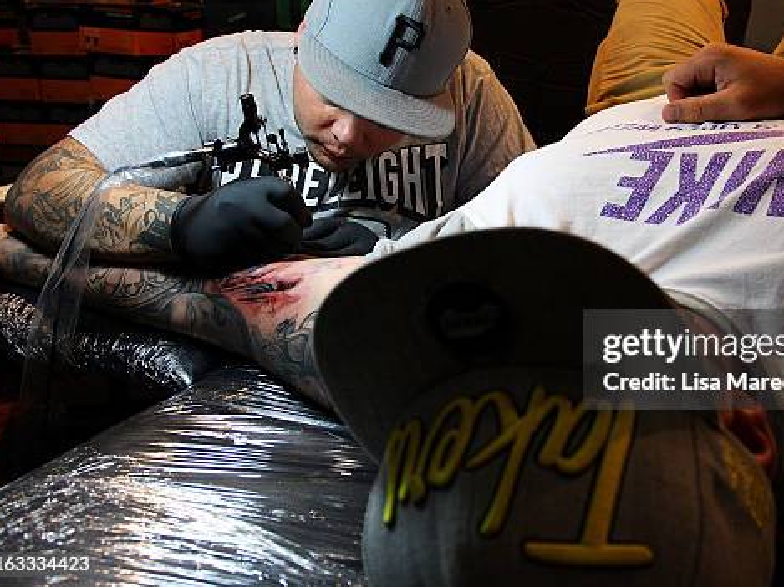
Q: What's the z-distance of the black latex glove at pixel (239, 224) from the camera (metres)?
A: The camera is 1.55 m from the black latex glove at pixel (239, 224).
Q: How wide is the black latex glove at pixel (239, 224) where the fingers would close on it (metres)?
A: The black latex glove at pixel (239, 224): about 0.09 m.
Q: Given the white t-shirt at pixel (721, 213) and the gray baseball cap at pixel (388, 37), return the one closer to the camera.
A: Closer: the white t-shirt
